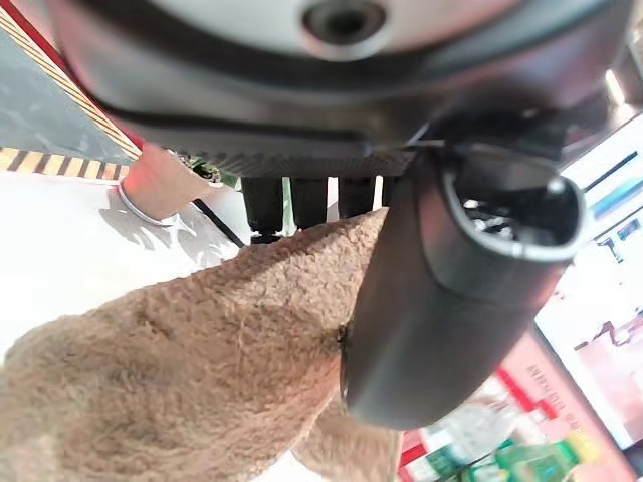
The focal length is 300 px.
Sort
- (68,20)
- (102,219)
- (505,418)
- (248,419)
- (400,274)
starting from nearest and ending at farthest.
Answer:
1. (68,20)
2. (400,274)
3. (248,419)
4. (505,418)
5. (102,219)

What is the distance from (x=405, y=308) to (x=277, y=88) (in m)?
0.05

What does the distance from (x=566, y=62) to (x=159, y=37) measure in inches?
2.53

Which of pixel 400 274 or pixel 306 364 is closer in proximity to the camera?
pixel 400 274

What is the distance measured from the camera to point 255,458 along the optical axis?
122mm

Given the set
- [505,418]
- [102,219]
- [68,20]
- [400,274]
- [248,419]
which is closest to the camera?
[68,20]

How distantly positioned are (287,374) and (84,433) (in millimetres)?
58

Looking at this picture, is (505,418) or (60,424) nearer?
(60,424)

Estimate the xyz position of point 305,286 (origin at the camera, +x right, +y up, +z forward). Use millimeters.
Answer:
(-11, -11, 106)

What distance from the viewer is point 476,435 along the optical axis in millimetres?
412

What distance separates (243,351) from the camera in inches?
3.72

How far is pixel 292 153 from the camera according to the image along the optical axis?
6.2 centimetres

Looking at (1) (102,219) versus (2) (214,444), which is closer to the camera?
(2) (214,444)

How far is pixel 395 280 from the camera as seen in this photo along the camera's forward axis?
0.240ft

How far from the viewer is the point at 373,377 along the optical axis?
90 mm

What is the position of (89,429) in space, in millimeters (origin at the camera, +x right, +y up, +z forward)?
(-70, -49, 86)

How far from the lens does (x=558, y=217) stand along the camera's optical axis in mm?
61

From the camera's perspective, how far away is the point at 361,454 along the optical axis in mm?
141

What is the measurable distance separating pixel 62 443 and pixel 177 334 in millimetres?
39

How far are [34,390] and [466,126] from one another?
0.13 meters

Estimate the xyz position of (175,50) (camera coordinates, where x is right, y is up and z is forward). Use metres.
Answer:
(-0.024, 0.030, 0.045)

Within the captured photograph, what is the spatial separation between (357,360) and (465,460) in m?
0.42

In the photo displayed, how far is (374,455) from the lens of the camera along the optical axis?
0.461 feet
